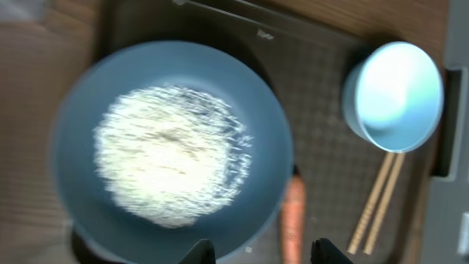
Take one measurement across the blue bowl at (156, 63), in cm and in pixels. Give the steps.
Physical size ≈ 20.6 cm
Edge pixels: (54, 177), (288, 128)
Apparent size = √((288 - 54)² + (177 - 128)²) = 239 px
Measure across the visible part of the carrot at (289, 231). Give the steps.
Physical size ≈ 2.5 cm
Edge pixels: (281, 231), (302, 233)
Apparent size = √((302 - 281)² + (233 - 231)²) = 21 px
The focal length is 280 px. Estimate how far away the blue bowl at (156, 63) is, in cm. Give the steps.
Distance = focal length · physical size / apparent size = 280 · 20.6 / 239 = 24.1 cm
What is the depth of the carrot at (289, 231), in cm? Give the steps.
Distance = focal length · physical size / apparent size = 280 · 2.5 / 21 = 33.3 cm
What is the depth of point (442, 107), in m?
0.387
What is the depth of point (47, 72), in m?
0.245
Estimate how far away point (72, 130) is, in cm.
23.1
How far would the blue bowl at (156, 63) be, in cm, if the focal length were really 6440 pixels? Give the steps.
Distance = focal length · physical size / apparent size = 6440 · 20.6 / 239 = 555.1 cm
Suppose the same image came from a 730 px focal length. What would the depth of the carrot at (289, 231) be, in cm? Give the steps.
Distance = focal length · physical size / apparent size = 730 · 2.5 / 21 = 86.9 cm
